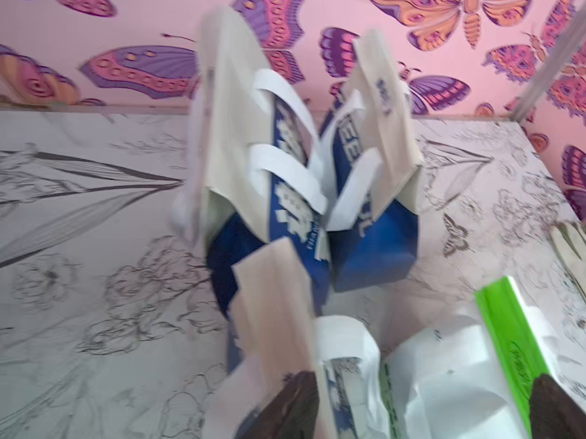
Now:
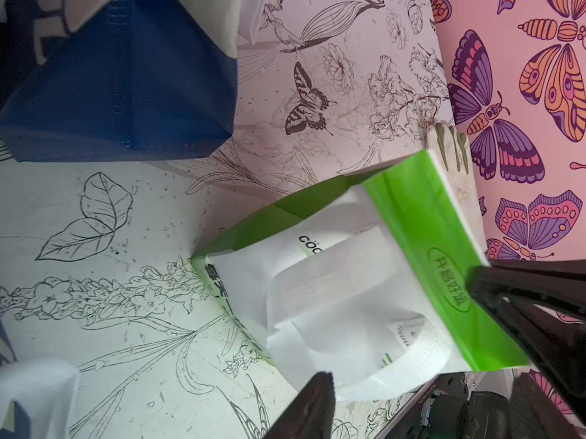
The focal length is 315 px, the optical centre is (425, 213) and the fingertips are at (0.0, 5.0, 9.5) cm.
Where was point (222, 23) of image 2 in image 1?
[409, 203]
